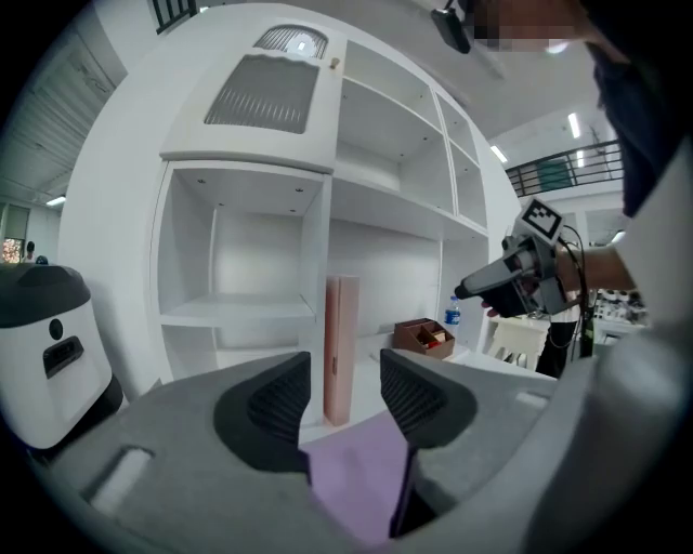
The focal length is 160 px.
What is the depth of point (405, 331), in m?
0.567
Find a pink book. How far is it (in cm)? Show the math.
Location: (342, 289)
Opposite edges: (325, 350), (355, 351)
Size in pixels = √((355 − 325)² + (351 − 350)²) = 30 px
True size ≈ 5.3 cm
Depth = focal length × true size / size in pixels = 160 × 5.3 / 30 = 28.3 cm
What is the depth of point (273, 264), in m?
0.464
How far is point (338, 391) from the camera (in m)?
0.271
